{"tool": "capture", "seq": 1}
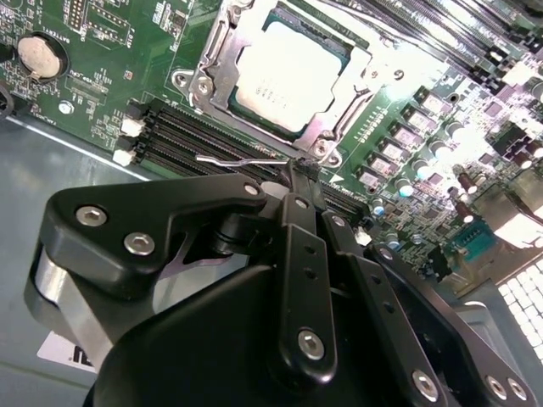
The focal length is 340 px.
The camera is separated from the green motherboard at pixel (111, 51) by 0.167 m.
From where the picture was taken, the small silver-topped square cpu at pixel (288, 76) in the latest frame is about 0.160 m away.
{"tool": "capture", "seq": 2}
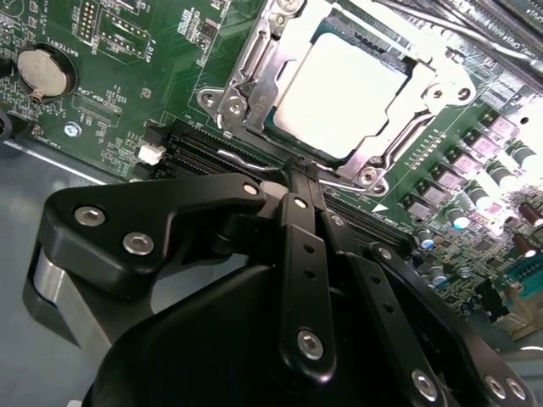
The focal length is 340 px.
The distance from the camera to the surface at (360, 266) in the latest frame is 0.096 m.
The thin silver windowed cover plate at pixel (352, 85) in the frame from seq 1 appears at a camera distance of 0.162 m.
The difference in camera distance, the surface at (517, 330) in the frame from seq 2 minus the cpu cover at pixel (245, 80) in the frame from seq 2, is 0.052 m.
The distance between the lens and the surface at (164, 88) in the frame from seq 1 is 0.177 m.
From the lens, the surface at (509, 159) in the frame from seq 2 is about 0.157 m away.
